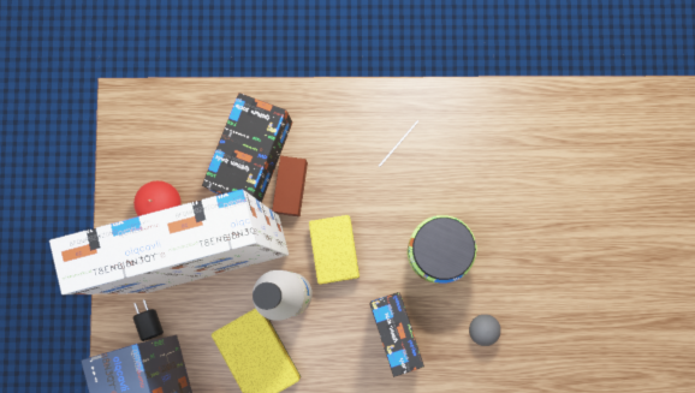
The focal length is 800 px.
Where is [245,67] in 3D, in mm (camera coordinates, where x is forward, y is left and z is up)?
(1862, 233, 295)

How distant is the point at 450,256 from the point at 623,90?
36.4 centimetres

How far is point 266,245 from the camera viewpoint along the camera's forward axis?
89.0 cm

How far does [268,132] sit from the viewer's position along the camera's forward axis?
1.047m

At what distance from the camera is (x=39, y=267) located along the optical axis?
1.828 meters

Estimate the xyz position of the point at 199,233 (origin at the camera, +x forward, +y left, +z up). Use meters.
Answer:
(0.818, 0.149, -0.038)

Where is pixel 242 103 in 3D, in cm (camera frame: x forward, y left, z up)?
(105.3, 13.6, 12.0)

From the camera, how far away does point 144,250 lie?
81.8cm

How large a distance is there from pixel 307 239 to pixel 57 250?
372 millimetres

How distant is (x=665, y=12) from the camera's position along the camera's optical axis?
1.837m

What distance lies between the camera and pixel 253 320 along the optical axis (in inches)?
41.98

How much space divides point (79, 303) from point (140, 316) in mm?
806

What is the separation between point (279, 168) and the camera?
3.568 feet

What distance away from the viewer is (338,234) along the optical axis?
3.518 feet

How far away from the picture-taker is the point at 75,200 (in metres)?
1.842

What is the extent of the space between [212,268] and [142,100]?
0.969 feet

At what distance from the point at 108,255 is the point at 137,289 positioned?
7.33 inches

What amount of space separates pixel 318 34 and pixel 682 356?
1122 millimetres
